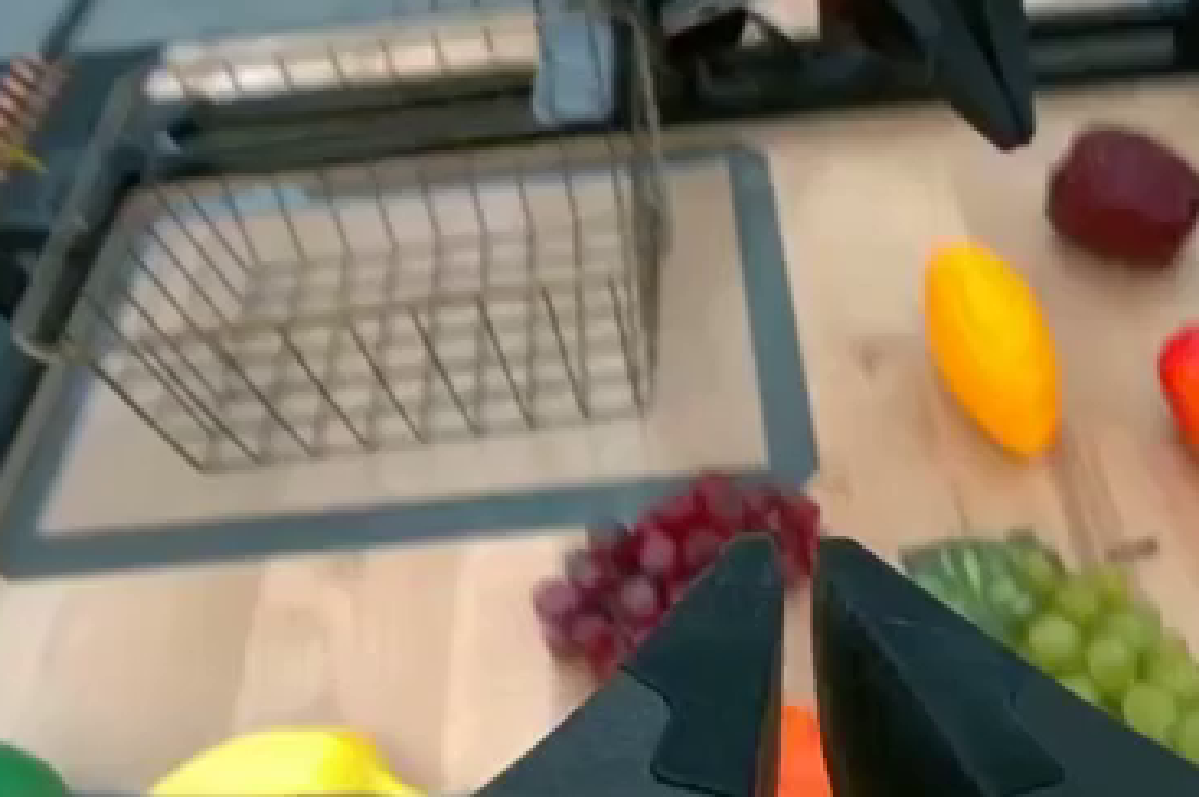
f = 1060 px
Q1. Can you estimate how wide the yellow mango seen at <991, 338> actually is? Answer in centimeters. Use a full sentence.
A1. To fit around the yellow mango seen at <991, 338>, the fingers should spread 5.2 centimeters.

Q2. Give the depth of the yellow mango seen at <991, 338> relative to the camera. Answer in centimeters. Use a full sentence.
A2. Relative to the camera, the yellow mango seen at <991, 338> sits at a depth of 49.2 centimeters.

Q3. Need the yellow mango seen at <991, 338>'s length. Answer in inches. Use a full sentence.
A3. The longest side of the yellow mango seen at <991, 338> is approximately 4.3 inches.

